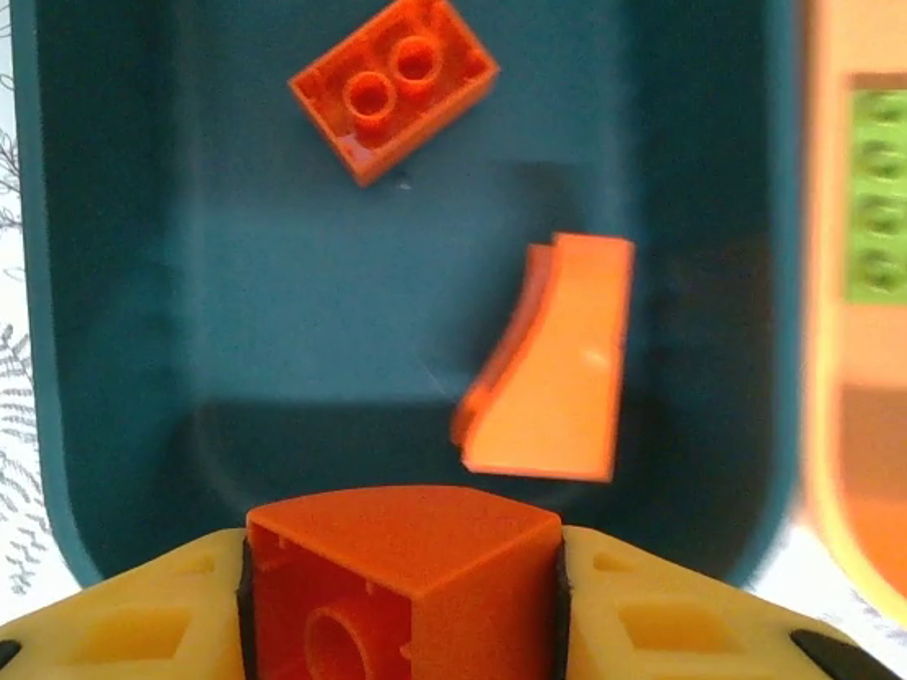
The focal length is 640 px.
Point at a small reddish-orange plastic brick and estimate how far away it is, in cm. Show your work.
Pixel: (411, 70)
Edge pixels: (324, 136), (467, 27)
Span in pixels = √((467 − 324)² + (136 − 27)²) = 180 px
True span ≈ 4.8 cm
Depth = focal length × true span ÷ span in pixels = 640 × 4.8 ÷ 180 = 17.1 cm
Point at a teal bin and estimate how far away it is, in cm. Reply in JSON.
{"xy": [263, 328], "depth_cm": 19.7}
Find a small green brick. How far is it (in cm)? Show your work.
Pixel: (876, 279)
Edge pixels: (876, 90), (876, 304)
Span in pixels = 304 − 90 = 214 px
True span ≈ 6.4 cm
Depth = focal length × true span ÷ span in pixels = 640 × 6.4 ÷ 214 = 19.1 cm
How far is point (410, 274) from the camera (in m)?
0.196
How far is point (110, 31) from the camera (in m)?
0.161
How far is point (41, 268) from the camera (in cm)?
13.4
